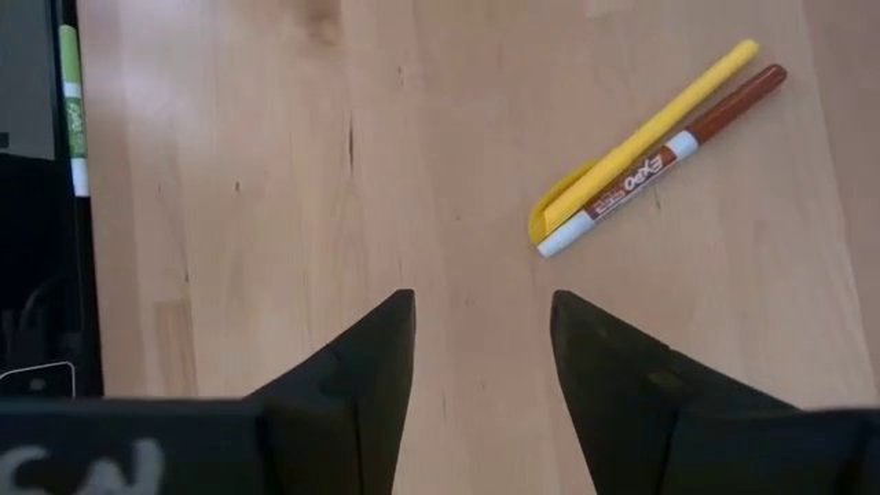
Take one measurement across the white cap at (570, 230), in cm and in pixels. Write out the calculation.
Real size ≈ 3.0 cm
Endpoints: (540, 253), (589, 217)
Apparent size = √((589 - 540)² + (253 - 217)²) = 61 px
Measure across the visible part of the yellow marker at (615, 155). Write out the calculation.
Real size ≈ 13.5 cm
Endpoints: (529, 230), (748, 40)
Apparent size = √((748 - 529)² + (230 - 40)²) = 290 px
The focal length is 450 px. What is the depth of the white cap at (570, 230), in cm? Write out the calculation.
Depth = focal length · real size / apparent size = 450 · 3.0 / 61 = 22.1 cm
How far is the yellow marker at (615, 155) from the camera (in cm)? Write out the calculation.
Depth = focal length · real size / apparent size = 450 · 13.5 / 290 = 20.9 cm
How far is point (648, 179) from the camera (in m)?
0.22
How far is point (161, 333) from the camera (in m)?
0.31
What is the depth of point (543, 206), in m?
0.23
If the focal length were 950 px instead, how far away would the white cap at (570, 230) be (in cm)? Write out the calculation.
Depth = focal length · real size / apparent size = 950 · 3.0 / 61 = 46.7 cm
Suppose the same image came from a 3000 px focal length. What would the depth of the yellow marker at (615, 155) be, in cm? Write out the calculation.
Depth = focal length · real size / apparent size = 3000 · 13.5 / 290 = 139.7 cm
